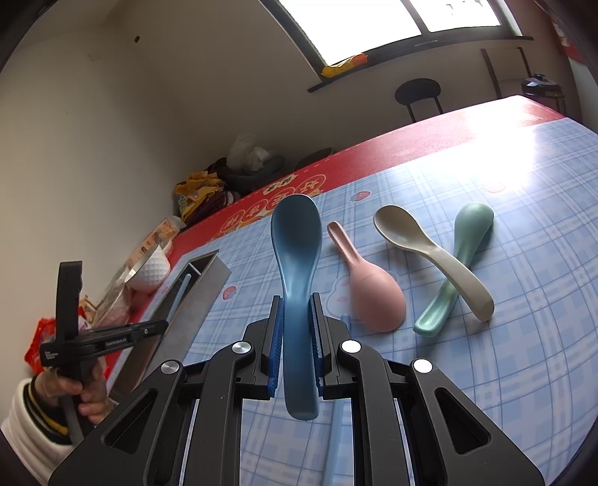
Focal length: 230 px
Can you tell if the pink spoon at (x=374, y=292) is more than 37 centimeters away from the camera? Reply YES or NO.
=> NO
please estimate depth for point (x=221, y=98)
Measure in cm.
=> Approx. 109.3 centimeters
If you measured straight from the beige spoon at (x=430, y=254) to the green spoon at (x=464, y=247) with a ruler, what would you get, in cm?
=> Approx. 3.0 centimeters
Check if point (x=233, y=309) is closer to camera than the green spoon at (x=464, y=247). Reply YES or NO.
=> NO
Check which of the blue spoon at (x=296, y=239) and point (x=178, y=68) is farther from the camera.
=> Point (x=178, y=68)
